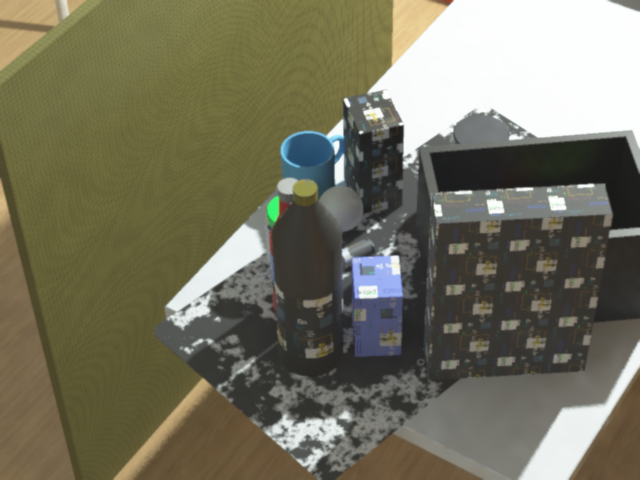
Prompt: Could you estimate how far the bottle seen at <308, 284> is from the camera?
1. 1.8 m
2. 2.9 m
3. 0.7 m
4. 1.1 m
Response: 1

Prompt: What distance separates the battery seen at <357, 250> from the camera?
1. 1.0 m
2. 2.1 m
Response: 2

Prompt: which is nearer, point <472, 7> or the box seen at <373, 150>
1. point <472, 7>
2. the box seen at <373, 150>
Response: 2

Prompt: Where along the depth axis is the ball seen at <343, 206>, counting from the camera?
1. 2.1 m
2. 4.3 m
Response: 1

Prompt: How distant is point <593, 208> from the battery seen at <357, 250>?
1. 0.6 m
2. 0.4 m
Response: 2

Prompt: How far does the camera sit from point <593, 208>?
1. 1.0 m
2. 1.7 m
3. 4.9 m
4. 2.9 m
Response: 2

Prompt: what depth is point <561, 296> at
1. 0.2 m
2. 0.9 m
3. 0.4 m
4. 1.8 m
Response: 4

